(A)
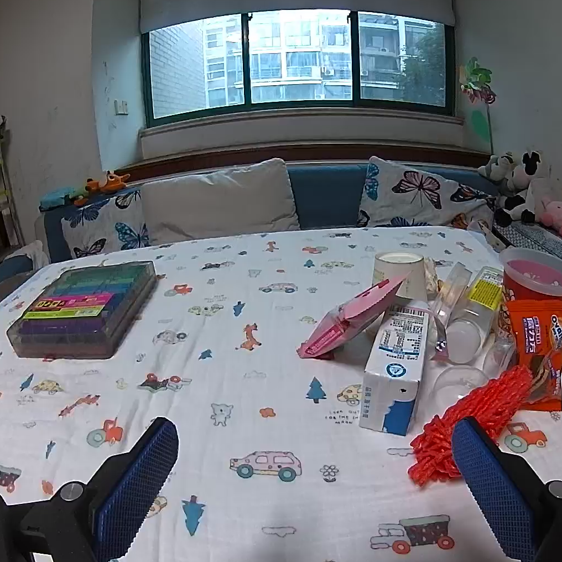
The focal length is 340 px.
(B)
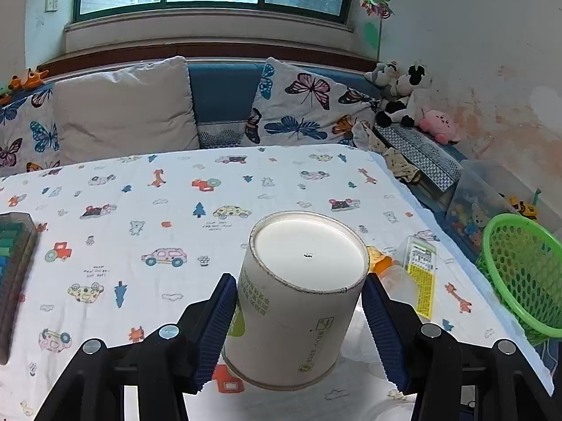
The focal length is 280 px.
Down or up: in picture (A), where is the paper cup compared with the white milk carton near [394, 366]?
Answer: Up.
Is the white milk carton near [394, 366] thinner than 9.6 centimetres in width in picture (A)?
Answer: Yep.
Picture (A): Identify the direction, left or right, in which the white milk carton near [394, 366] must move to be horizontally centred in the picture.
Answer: Left.
